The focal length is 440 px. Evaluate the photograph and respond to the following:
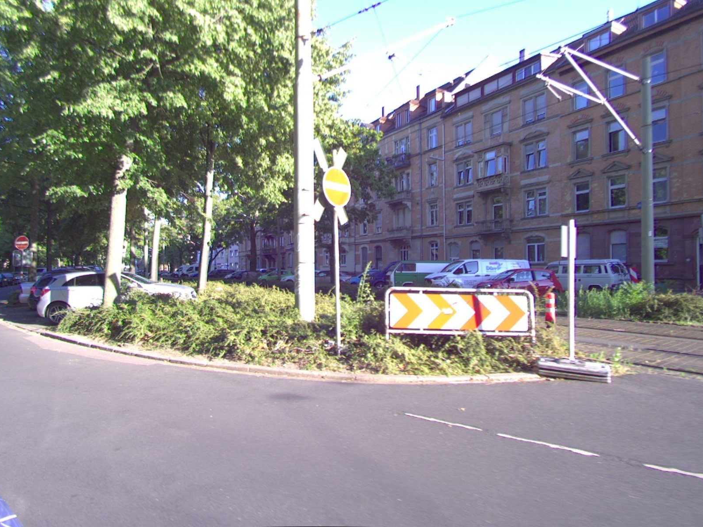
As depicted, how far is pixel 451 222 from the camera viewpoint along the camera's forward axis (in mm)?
41912

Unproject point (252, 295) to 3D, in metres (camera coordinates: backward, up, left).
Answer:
(-10.28, -0.74, 2.37)

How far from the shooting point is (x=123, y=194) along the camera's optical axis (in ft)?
32.9

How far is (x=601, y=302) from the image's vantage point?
13134 mm

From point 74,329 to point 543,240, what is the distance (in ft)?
109

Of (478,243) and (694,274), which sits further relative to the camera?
(478,243)

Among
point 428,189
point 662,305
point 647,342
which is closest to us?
point 647,342

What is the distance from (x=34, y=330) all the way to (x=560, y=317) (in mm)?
11274

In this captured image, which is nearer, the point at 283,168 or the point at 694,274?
the point at 283,168

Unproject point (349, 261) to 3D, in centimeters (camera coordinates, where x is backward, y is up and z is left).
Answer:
(-5643, 32, 27)

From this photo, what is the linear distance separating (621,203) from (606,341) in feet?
83.2

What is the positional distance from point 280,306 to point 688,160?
91.2ft

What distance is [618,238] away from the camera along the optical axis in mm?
29959

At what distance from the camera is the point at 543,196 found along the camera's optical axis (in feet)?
115

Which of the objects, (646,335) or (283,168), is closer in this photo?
(646,335)

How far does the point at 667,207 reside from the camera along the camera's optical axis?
27.5 metres

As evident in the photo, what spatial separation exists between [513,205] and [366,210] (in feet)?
41.9

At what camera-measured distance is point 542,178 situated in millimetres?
34023

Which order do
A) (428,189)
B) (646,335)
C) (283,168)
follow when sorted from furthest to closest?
(428,189) → (283,168) → (646,335)

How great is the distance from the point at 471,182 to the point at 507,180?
410cm

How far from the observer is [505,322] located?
6.71 metres

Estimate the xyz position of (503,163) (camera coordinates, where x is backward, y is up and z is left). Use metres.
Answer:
(-36.18, 7.85, -12.14)

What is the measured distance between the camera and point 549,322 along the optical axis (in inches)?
263
